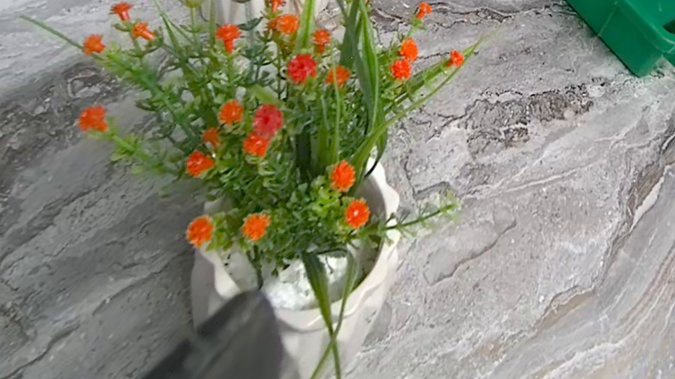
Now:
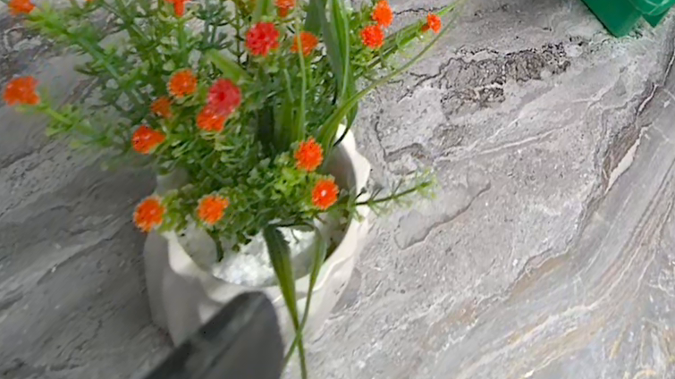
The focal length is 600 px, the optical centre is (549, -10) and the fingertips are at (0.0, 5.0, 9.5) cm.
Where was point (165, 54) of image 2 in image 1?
[216, 88]
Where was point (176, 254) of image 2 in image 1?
[221, 278]
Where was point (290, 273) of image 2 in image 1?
[327, 302]
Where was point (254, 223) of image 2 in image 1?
[292, 247]
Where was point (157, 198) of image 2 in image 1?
[207, 218]
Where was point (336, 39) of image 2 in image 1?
[367, 74]
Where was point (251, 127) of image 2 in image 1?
[291, 154]
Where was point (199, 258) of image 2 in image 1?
[241, 284]
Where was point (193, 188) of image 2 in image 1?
[238, 211]
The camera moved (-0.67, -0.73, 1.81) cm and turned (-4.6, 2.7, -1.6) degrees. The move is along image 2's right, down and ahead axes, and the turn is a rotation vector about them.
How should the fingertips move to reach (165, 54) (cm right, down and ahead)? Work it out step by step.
Same point in image 1: (216, 88)
Lens distortion: small, but non-square pixels can throw off triangulation
Depth ≈ 19.7 cm
Right of the camera = (x − centre x) × depth / focal length = (165 − 549) × 19.7 / 600 = -12.6 cm
Down from the camera = (y − centre y) × depth / focal length = (54 − (-10)) × 19.7 / 600 = 2.1 cm
From the fingertips = (right, down, depth) − fingertips = (-12.6, 2.1, 19.7) − (0.0, 5.0, 9.5) = (-12.6, -2.9, 10.2) cm
Between the fingers? no
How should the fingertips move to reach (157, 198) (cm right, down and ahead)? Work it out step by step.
Same point in image 1: (207, 218)
Lens distortion: small, but non-square pixels can throw off triangulation
Depth ≈ 18.4 cm
Right of the camera ≈ -12.0 cm
Down from the camera ≈ 6.0 cm
From the fingertips = (right, down, depth) − fingertips = (-12.0, 6.0, 18.4) − (0.0, 5.0, 9.5) = (-12.0, 1.0, 8.9) cm
Between the fingers? no
